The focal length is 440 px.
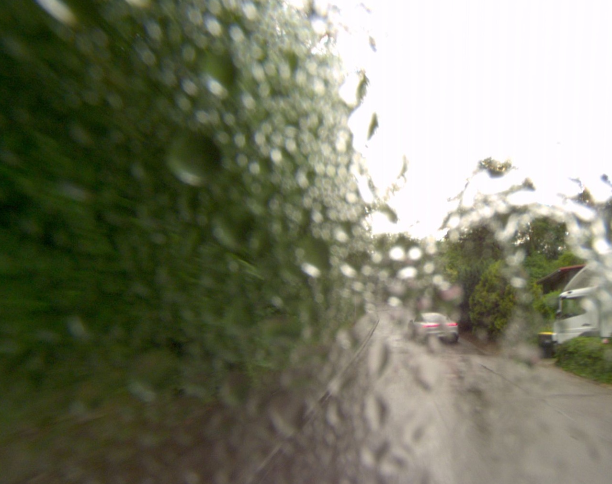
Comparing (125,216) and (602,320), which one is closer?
(125,216)

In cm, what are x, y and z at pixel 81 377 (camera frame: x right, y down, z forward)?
(-229, 145, 491)

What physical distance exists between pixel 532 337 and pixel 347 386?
38.6 feet

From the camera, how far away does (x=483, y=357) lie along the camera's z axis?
17.4m

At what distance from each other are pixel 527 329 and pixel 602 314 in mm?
5387

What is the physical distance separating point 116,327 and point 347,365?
360 inches

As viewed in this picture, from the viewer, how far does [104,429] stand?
16.9 ft

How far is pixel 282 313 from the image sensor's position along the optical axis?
495 inches

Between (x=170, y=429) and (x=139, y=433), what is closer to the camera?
(x=139, y=433)

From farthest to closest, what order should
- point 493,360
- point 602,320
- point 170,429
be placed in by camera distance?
point 493,360 → point 602,320 → point 170,429

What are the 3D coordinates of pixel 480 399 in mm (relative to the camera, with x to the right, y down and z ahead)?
(3794, 3388, 8578)

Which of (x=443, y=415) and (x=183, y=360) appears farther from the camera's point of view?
(x=443, y=415)

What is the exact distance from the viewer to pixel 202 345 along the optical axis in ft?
21.8

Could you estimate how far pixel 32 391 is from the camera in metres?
4.34

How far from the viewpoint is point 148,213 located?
518cm

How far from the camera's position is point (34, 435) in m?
4.29

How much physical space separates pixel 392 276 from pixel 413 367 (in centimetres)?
5931

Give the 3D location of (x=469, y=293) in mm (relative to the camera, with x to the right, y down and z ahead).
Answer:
(8367, 2543, 20990)

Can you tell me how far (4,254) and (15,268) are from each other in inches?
8.3

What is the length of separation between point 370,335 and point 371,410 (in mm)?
17745

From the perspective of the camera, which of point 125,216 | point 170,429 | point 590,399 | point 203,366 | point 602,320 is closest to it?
point 125,216

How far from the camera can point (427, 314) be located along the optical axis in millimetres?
46972

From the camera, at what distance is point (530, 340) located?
1733 centimetres
